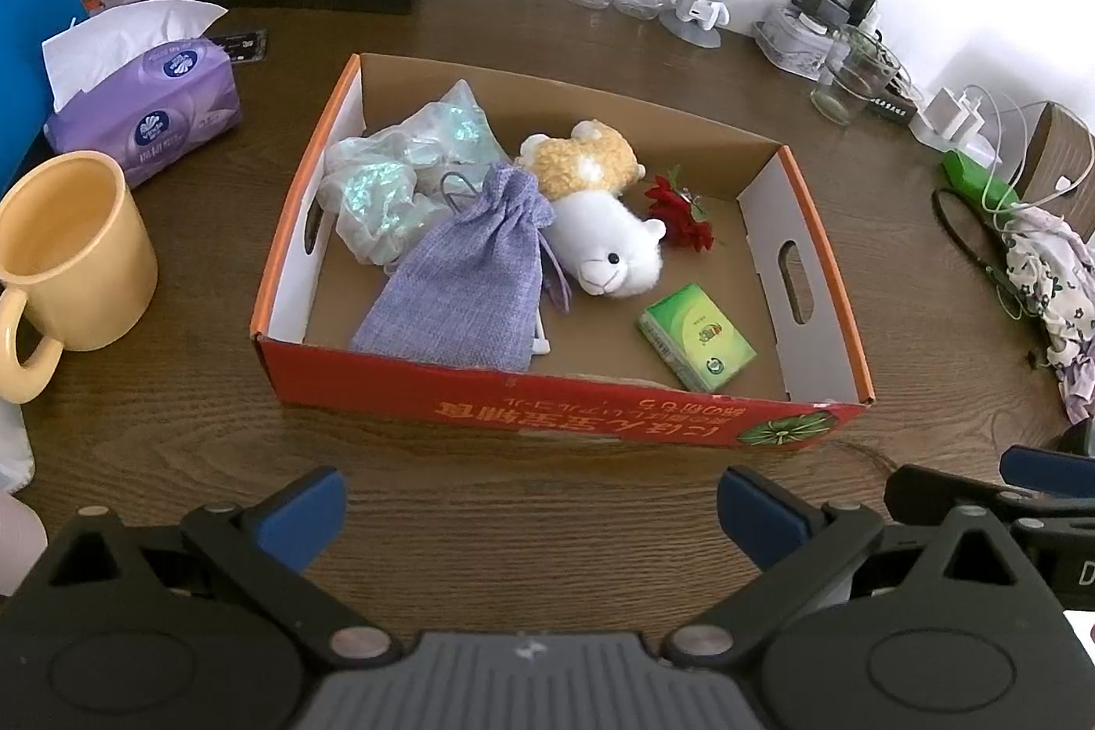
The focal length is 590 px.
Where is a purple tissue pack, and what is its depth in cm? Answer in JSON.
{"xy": [170, 100], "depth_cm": 31.5}
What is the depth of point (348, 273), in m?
0.347
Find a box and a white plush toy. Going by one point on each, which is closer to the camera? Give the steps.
Box: at (771, 273), depth: about 41.5 cm
White plush toy: at (597, 238), depth: about 34.6 cm
Depths: 34.6 < 41.5
Closer: white plush toy
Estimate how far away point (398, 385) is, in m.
0.270
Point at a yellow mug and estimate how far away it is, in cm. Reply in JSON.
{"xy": [78, 280], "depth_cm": 23.3}
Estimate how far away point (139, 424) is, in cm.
26.8
